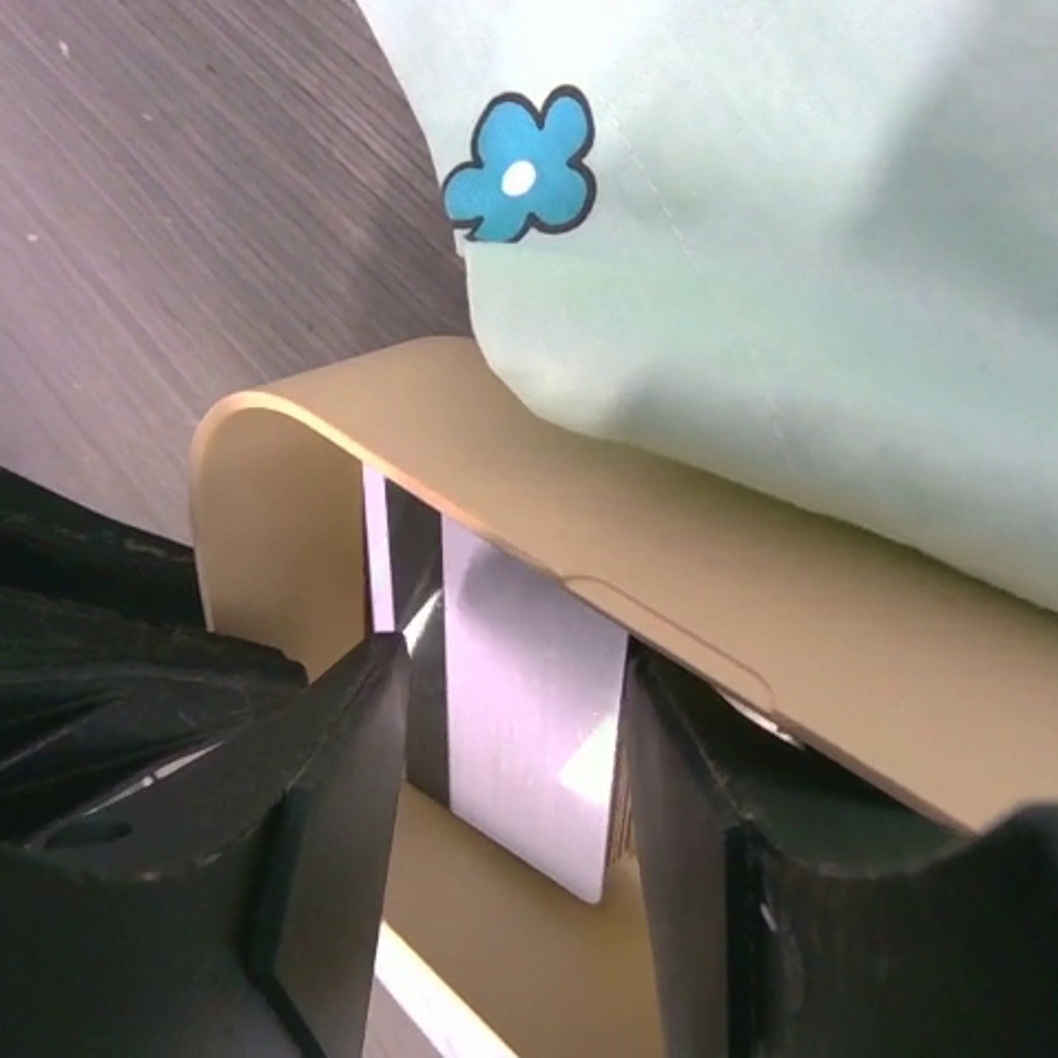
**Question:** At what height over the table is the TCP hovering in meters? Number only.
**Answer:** 0.023

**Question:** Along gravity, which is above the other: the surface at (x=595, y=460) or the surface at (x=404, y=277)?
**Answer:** surface at (x=595, y=460)

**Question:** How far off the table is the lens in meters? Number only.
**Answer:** 0.107

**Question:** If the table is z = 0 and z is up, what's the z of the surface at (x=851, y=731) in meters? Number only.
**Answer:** 0.040

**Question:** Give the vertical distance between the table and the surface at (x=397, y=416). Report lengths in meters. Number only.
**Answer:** 0.034

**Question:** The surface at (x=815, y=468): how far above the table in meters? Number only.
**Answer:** 0.016

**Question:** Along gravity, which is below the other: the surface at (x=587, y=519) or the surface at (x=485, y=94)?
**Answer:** surface at (x=485, y=94)

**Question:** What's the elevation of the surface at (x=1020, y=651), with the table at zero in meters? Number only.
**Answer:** 0.017

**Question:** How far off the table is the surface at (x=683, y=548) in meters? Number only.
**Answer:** 0.029

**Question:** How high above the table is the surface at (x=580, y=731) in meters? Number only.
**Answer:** 0.018

